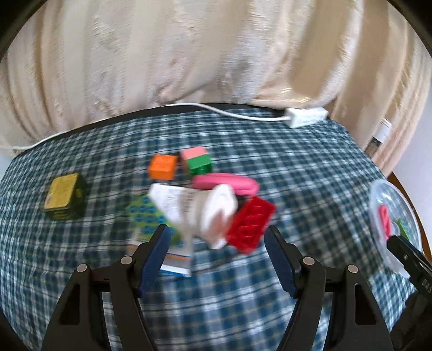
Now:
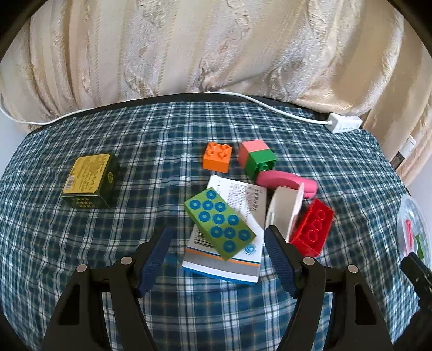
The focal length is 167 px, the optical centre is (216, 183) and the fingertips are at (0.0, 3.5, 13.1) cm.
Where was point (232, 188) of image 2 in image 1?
[169, 193]
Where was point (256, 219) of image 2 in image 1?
[188, 218]
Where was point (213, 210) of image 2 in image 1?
[146, 212]
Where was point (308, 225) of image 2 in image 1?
[243, 222]
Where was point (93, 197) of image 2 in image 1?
[66, 210]
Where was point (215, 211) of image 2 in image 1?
[147, 213]
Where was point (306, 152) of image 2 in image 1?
[256, 151]
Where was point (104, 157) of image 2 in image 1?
[73, 176]
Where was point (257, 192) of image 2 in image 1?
[192, 195]
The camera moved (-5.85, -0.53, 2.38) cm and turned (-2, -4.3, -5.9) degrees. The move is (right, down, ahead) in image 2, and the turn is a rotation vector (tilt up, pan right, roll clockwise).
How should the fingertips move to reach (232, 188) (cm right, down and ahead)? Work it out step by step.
Same point in image 1: (169, 193)
Lens distortion: small
Without the rotation = (169, 193) rotated by (2, 4.3, 5.9) degrees = (182, 183)
Parallax in x = 182 − 232 = -50 px
Pixels from centre = 182 − 216 = -34 px
Depth = (focal length × move right − pixels from centre × move ahead) / parallax = (167 × (-5.85) − (-34) × 2.38) / (-50) = (-976.95 − (-80.92)) / (-50) = -896.03 / (-50) = 17.9 cm
Right of the camera = (x − centre x) × depth / focal length = (232 − 216) × 17.9 / 167 = 1.7 cm
Down from the camera = (y − centre y) × depth / focal length = (188 − 183) × 17.9 / 167 = 0.5 cm
From the fingertips = (right, down, depth) − fingertips = (1.7, 0.5, 17.9) − (0.0, 3.5, 13.1) = (1.7, -3.0, 4.8) cm
Would the fingertips close on that exact spot? no
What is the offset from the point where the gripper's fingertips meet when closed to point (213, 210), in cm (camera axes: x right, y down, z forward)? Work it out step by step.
Same point in image 1: (146, 212)
Lens distortion: too large to triangulate
Estimated depth ≈ 13.7 cm
Right of the camera = (x − centre x) × depth / focal length = (213 − 216) × 13.7 / 167 = -0.2 cm
Down from the camera = (y − centre y) × depth / focal length = (210 − 183) × 13.7 / 167 = 2.2 cm
From the fingertips = (right, down, depth) − fingertips = (-0.2, 2.2, 13.7) − (0.0, 3.5, 13.1) = (-0.2, -1.3, 0.6) cm
Would the fingertips close on that exact spot? maybe
